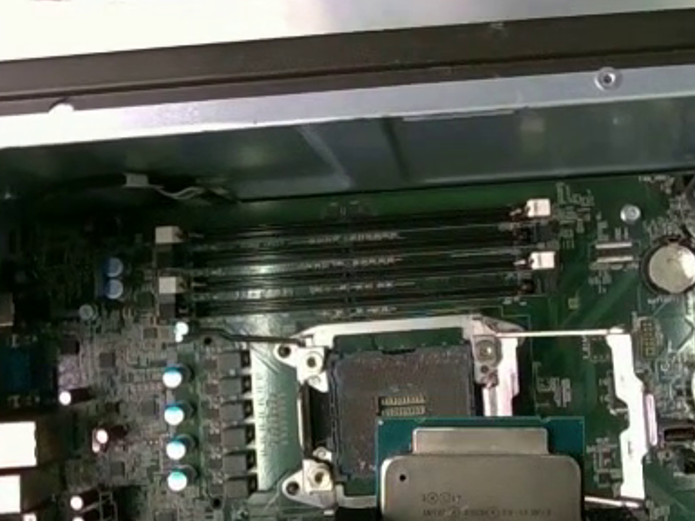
camera to the coin battery at (x=670, y=263) distance pls
[centimeters] Tell me briefly.
=> From the lens, the coin battery at (x=670, y=263) is about 27.5 cm away.
Is the spot at (x=509, y=172) nearer to the point the photo was taken from than the spot at (x=661, y=51)?
=> no
Depth of the spot at (x=353, y=140) from the viewer? [centimeters] Tell me briefly.
=> Along the camera's viewing axis, the spot at (x=353, y=140) is 20.6 cm out.
Range to the green motherboard at (x=95, y=357)? [centimeters] Tell me briefly.
=> The camera sees the green motherboard at (x=95, y=357) at a depth of 31.3 cm.
How far does the camera sit from the spot at (x=339, y=431)? [centimeters] Tell me briefly.
=> The spot at (x=339, y=431) lies at roughly 29.3 cm from the camera.
Less than 30 cm between the lens and the spot at (x=685, y=64)?
=> yes
Distance of the spot at (x=520, y=386) from the lens? [centimeters] Tell me briefly.
=> The spot at (x=520, y=386) appears at a camera distance of 28.6 cm.
Checking: how far is the spot at (x=51, y=377) from my camera right now? [centimeters] Tell me briefly.
=> Measured from the camera, the spot at (x=51, y=377) is 31.4 cm away.
